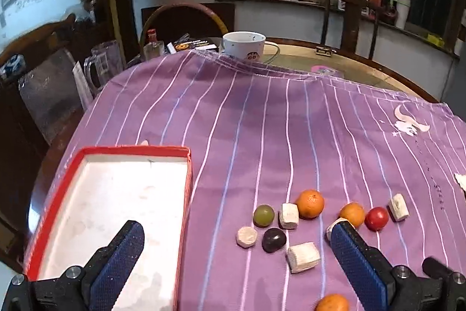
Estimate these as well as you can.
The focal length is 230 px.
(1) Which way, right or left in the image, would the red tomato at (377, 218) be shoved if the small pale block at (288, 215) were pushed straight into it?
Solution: right
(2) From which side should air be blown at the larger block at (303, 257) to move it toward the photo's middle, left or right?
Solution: right
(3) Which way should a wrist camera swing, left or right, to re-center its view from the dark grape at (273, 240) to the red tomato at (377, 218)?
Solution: right
